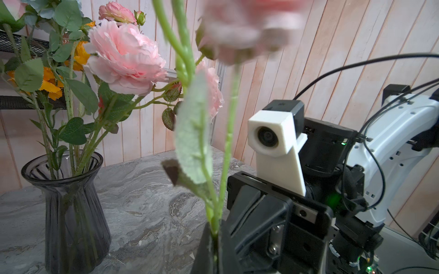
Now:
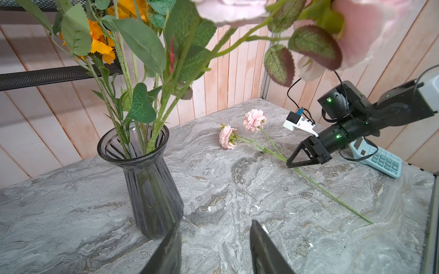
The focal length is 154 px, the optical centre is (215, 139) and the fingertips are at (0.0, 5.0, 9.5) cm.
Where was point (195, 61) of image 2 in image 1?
[122, 109]
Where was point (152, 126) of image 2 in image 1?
[83, 151]
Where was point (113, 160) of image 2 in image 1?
[37, 180]
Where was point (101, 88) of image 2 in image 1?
[40, 119]
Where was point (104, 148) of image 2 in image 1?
[29, 171]
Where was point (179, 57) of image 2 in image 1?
[107, 105]
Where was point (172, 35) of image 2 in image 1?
[104, 93]
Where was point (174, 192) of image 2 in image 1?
[102, 226]
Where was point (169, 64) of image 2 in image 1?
[102, 108]
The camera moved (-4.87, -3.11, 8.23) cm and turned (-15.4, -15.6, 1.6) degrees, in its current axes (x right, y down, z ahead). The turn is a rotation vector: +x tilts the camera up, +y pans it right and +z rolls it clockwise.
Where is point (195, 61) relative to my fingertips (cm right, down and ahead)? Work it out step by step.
Same point in image 1: (122, 109)
Lens distortion: small
Corrected for the turn = (122, 109) rotated by (15.4, 15.6, -1.6) degrees = (166, 71)
Shift in x = 166 - 195 = -29 px
Pixels from centre = 166 - 215 = -49 px
Depth = (focal length × move right - pixels from centre × move ahead) / shift = (154 × (-4.87) - (-49) × 8.23) / (-29) = (-749.98 - (-403.27)) / (-29) = -346.71 / (-29) = 12.0 cm
Right of the camera ≈ -1.6 cm
Down from the camera ≈ -5.7 cm
Offset = (right, down, depth) - fingertips = (-1.6, -5.7, 12.0) - (0.0, 5.0, 9.5) = (-1.6, -10.7, 2.5) cm
Would closing now pinch that exact spot? no
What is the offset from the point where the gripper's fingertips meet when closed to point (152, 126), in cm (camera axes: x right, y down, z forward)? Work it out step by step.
Same point in image 1: (83, 151)
Lens distortion: small, but non-square pixels can throw off triangulation
Estimated depth ≈ 18.2 cm
Right of the camera = (x - centre x) × depth / focal length = (152 - 215) × 18.2 / 154 = -7.4 cm
Down from the camera = (y - centre y) × depth / focal length = (126 - 139) × 18.2 / 154 = -1.5 cm
Offset = (right, down, depth) - fingertips = (-7.4, -1.5, 18.2) - (0.0, 5.0, 9.5) = (-7.4, -6.5, 8.7) cm
Would closing now pinch that exact spot? no
